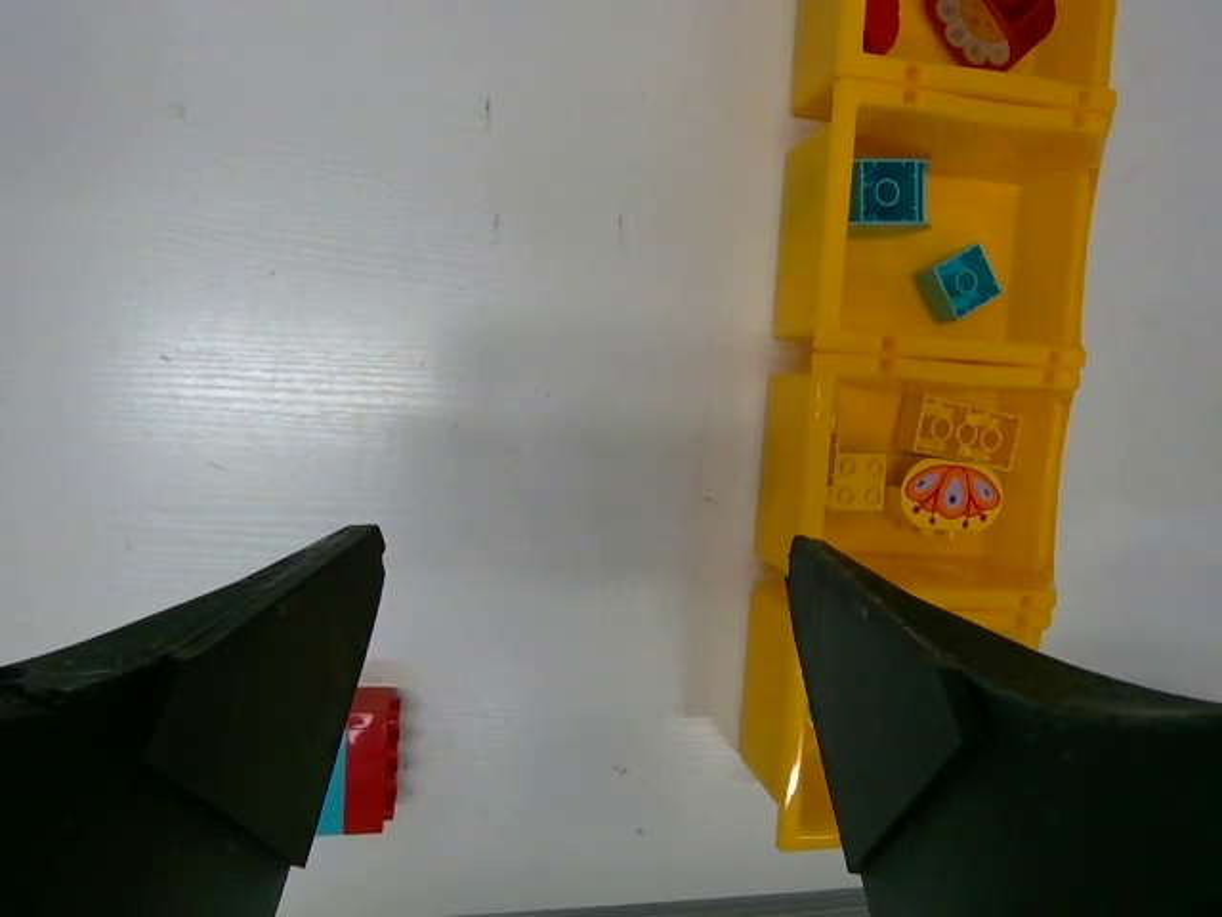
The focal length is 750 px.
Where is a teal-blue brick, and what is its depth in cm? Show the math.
Location: (888, 186)
Endpoints: (888, 159), (888, 224)
Size in pixels = 224 - 159 = 65 px
Real size ≈ 3.1 cm
Distance from the camera = focal length * real size / size in pixels = 750 * 3.1 / 65 = 35.8 cm
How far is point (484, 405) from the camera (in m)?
0.388
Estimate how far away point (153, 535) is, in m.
0.364
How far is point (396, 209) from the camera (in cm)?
37.0
